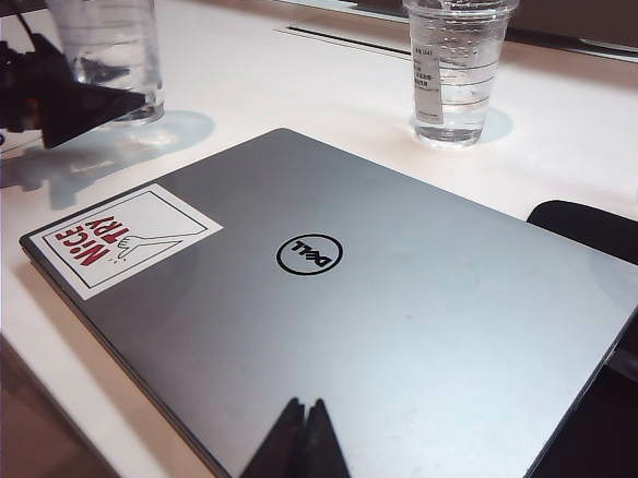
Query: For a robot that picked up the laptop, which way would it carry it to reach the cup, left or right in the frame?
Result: left
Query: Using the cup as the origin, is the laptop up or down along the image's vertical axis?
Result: down
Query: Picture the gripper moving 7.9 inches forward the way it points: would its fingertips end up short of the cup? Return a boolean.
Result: true
